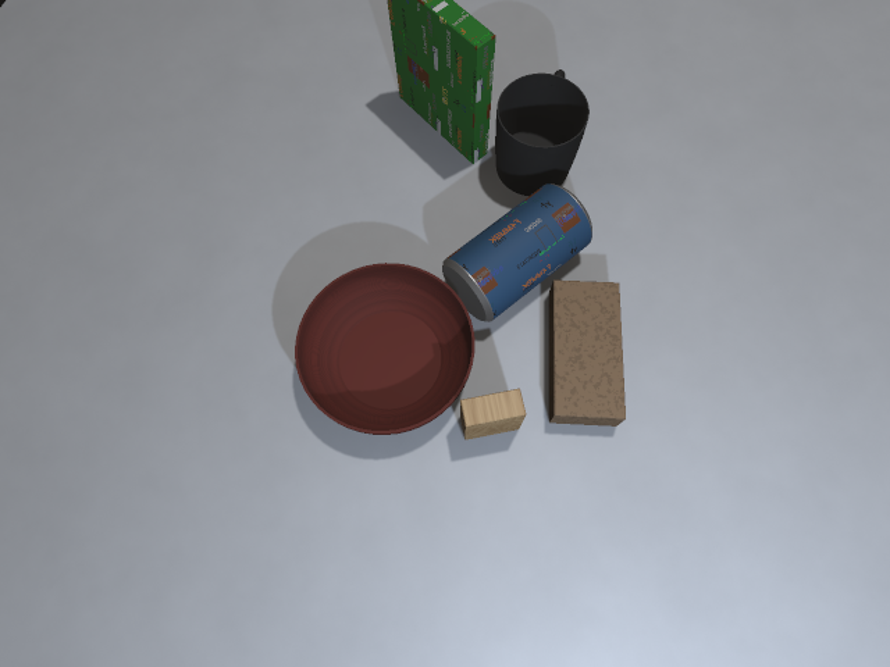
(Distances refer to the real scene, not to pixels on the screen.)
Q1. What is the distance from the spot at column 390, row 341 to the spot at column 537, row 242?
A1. roughly 15 cm

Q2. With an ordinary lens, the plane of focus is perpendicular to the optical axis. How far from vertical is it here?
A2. roughly 70 degrees

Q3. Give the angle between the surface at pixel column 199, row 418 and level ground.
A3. roughly 0 degrees

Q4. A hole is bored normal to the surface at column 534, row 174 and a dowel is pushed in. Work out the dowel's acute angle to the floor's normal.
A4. roughly 87 degrees

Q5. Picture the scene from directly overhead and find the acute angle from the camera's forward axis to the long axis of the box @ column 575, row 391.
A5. roughly 7 degrees

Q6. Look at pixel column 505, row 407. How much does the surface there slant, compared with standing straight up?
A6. roughly 90 degrees

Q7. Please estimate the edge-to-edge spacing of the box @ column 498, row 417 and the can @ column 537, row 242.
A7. roughly 7 cm

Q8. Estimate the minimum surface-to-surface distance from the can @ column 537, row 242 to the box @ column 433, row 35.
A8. roughly 8 cm

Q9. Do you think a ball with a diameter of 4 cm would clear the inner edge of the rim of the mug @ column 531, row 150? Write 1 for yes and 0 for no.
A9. 1

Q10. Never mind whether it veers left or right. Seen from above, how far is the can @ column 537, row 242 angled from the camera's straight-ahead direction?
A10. roughly 54 degrees

